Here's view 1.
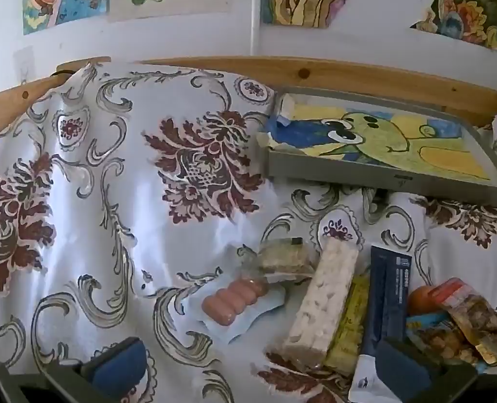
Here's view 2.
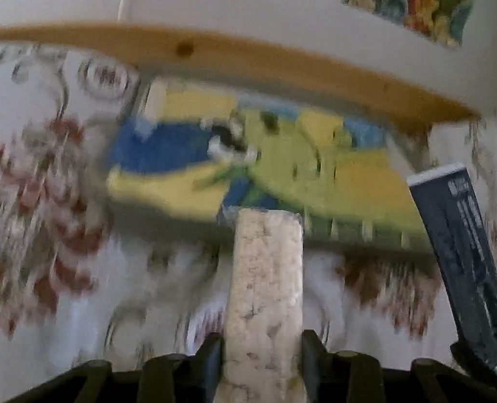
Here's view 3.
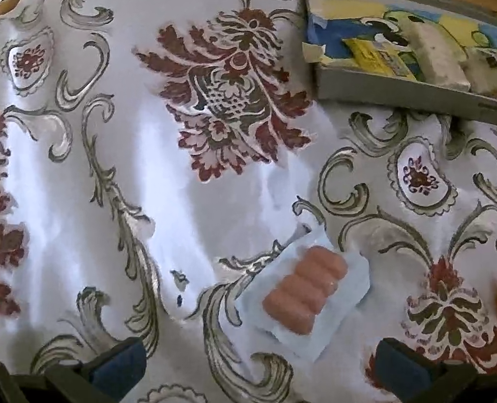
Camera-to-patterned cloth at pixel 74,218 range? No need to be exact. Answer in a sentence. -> The estimated depth of the patterned cloth at pixel 74,218 from the camera is 22 cm.
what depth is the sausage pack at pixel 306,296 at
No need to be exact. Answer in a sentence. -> From the lens, the sausage pack at pixel 306,296 is about 22 cm away.
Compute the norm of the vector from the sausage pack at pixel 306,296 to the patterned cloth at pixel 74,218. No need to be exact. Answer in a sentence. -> Taking depth into account, the sausage pack at pixel 306,296 and the patterned cloth at pixel 74,218 are 16 cm apart.
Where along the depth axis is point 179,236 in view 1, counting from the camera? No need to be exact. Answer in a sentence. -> The distance from the camera to point 179,236 in view 1 is 36 cm.
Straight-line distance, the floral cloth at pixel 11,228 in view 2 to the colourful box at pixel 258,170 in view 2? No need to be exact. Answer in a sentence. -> The direct distance between the floral cloth at pixel 11,228 in view 2 and the colourful box at pixel 258,170 in view 2 works out to 25 cm.
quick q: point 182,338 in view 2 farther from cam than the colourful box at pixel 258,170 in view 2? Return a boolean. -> false
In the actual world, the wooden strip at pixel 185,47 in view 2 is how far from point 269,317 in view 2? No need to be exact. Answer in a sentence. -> distance from the wooden strip at pixel 185,47 in view 2 to point 269,317 in view 2 is roughly 38 cm
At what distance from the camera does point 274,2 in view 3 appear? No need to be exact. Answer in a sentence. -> The distance from the camera to point 274,2 in view 3 is 35 cm.
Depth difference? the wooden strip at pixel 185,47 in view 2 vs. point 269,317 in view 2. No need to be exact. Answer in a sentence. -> Behind point 269,317 in view 2, at a greater camera distance, sits the wooden strip at pixel 185,47 in view 2, by 28 cm.
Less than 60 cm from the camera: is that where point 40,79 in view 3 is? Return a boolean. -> true
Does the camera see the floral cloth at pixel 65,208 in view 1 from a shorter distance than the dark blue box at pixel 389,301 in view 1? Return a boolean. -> false
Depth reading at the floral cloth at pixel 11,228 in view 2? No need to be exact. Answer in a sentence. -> The floral cloth at pixel 11,228 in view 2 sits 23 cm from the camera.
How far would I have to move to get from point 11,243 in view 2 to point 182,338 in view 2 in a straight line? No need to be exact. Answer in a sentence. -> Point 182,338 in view 2 lies at a distance from point 11,243 in view 2 of about 15 cm.
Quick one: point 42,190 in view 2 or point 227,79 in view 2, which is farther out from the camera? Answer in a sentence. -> Checking point 227,79 in view 2 against point 42,190 in view 2, the farther from the camera turns out to be point 227,79 in view 2.
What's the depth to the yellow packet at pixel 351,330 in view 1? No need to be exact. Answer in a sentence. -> By my estimate, the yellow packet at pixel 351,330 in view 1 is 29 cm from the camera.
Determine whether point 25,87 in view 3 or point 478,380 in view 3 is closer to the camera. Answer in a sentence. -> Between point 25,87 in view 3 and point 478,380 in view 3, the one that comes first in depth is point 478,380 in view 3.
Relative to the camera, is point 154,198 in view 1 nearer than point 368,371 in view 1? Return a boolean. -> false
